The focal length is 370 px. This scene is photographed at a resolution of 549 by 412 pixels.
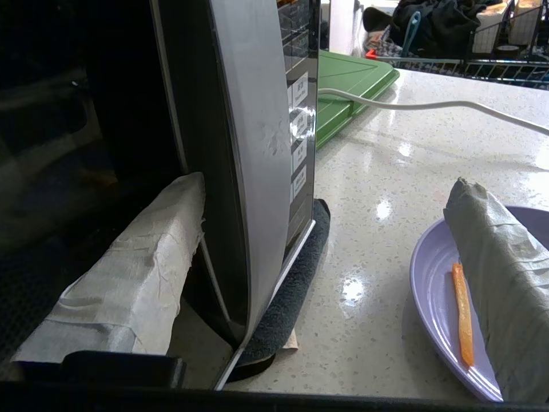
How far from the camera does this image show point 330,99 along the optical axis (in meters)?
0.489

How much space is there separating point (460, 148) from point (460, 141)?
0.054 feet

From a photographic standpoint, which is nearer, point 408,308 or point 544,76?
point 408,308

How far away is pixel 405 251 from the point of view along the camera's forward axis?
0.315m

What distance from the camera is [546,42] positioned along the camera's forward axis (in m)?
0.923

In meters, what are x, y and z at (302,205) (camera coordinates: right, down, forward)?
(0.018, 0.000, 0.241)

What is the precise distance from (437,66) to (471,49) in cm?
9.4

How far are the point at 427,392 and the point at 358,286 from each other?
0.294 feet

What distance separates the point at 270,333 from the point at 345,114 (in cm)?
32.0

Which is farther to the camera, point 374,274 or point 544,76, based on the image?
point 544,76

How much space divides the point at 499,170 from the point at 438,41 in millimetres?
788

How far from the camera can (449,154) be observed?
1.372 feet

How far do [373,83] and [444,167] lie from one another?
0.602 ft

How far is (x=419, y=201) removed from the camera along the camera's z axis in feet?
1.189

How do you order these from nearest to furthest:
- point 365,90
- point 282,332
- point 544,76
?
point 282,332, point 365,90, point 544,76

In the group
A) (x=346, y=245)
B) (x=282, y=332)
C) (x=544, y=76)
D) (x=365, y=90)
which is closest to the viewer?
(x=282, y=332)

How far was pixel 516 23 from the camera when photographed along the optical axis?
939 mm

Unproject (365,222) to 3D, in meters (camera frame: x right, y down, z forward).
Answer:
(0.086, 0.015, 0.344)

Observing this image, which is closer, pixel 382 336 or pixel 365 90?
pixel 382 336

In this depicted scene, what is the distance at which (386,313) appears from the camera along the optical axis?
27.2 centimetres

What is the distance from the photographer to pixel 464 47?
0.994m

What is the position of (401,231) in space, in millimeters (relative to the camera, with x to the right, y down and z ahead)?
(116, 23, 333)

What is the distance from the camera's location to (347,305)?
10.98 inches
